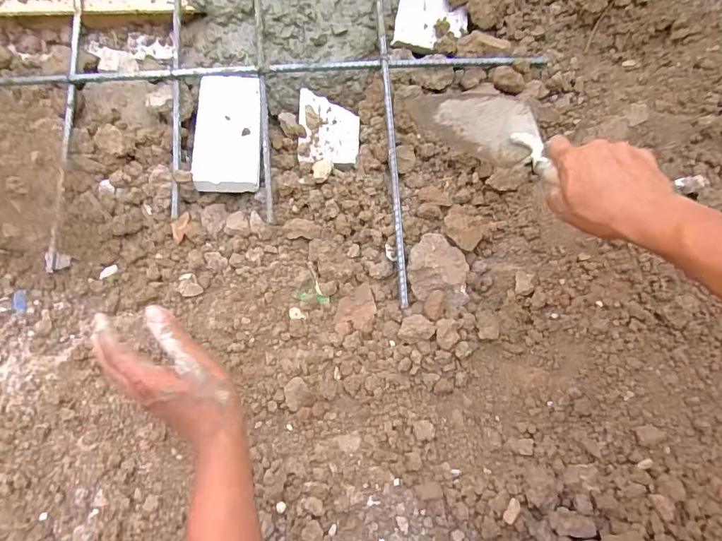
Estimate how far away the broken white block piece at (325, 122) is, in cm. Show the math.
Opposite edges: (306, 88), (306, 163)
Actual size ≈ 12.1 cm
Size in the image = 163 − 88 = 75 px
Focal length ≈ 450 px
Depth = focal length × actual size / size in the image = 450 × 12.1 / 75 = 72.6 cm
